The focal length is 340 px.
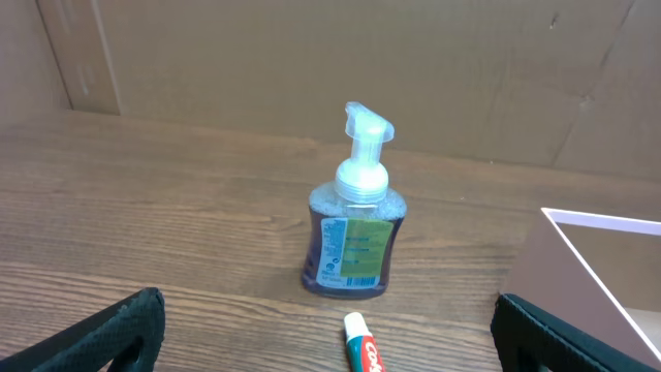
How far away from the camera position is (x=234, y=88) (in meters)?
0.579

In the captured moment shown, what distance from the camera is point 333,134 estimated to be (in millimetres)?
612

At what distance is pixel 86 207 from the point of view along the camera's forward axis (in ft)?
1.285

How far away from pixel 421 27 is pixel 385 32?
0.055 meters

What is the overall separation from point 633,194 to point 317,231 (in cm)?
58.3

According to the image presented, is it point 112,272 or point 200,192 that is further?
point 200,192

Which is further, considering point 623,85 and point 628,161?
point 628,161

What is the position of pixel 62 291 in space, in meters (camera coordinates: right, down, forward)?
(-0.234, 0.091, 0.288)

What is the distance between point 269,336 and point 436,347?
13.9 cm

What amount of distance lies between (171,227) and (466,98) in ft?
1.600

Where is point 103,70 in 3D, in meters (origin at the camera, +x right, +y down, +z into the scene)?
(-0.398, -0.203, 0.578)

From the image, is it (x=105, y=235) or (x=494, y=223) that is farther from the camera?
(x=494, y=223)

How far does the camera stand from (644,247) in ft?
0.972

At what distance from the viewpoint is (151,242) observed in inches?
13.83

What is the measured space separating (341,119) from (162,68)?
318 mm

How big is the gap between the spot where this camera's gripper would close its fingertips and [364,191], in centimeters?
16.8

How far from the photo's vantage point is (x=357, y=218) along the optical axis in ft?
0.862

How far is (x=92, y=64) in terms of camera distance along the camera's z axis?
0.574 metres

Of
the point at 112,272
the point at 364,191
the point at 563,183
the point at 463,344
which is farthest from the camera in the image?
the point at 563,183

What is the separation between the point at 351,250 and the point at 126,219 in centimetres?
26.9

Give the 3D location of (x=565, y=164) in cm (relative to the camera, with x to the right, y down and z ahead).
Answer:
(43.0, -4.2, 61.2)

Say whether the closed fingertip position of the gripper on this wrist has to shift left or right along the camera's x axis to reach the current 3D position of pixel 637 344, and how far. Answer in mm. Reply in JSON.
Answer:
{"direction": "right", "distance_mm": 166}

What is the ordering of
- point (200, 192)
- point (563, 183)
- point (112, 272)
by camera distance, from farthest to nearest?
point (563, 183) > point (200, 192) > point (112, 272)

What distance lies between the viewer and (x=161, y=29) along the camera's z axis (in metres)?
0.535

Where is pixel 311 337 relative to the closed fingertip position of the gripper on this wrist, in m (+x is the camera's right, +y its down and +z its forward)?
(-0.016, 0.090, 0.180)

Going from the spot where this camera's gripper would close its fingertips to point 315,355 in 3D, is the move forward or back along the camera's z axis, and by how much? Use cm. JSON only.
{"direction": "forward", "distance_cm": 16.7}

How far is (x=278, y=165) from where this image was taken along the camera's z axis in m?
0.525
